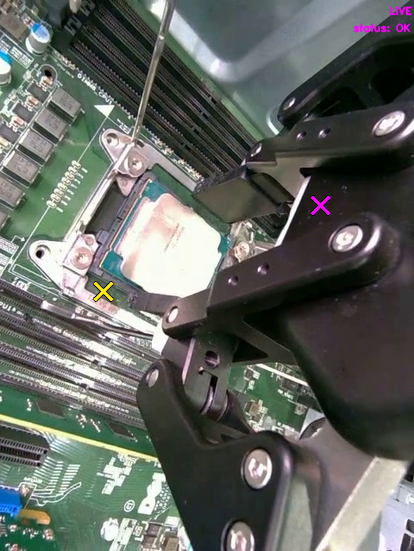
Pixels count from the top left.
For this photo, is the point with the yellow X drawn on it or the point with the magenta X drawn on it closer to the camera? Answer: The point with the magenta X drawn on it
